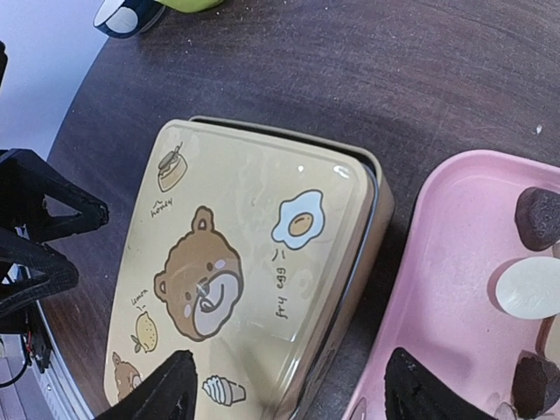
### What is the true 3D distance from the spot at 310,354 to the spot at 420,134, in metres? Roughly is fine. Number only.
0.12

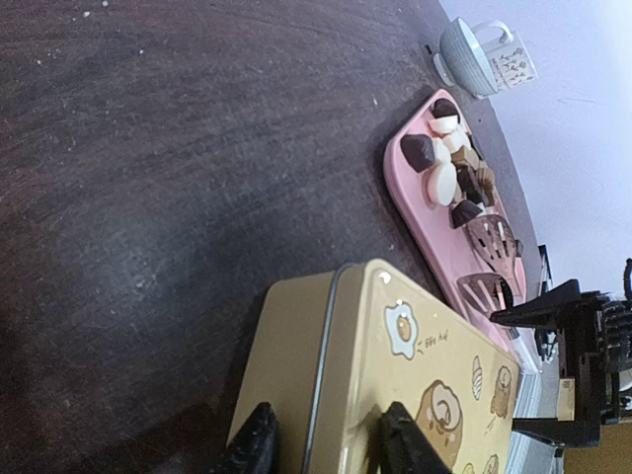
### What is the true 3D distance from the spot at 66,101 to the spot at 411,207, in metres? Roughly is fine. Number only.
0.19

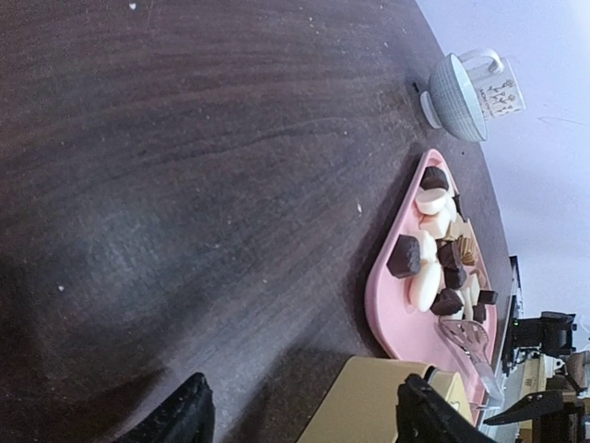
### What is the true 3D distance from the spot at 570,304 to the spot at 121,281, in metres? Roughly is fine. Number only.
0.97

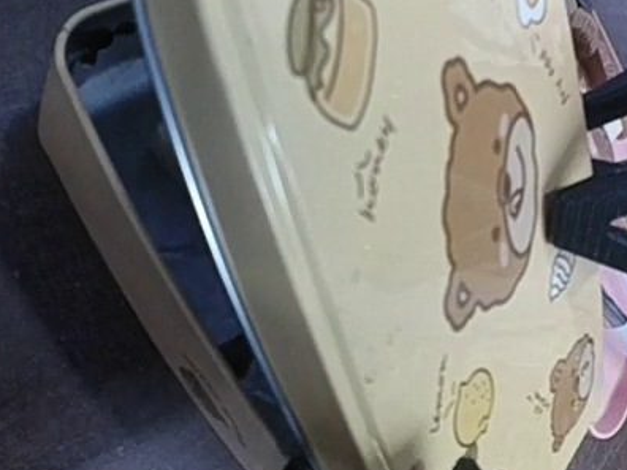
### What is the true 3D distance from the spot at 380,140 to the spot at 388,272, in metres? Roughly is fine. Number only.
0.02

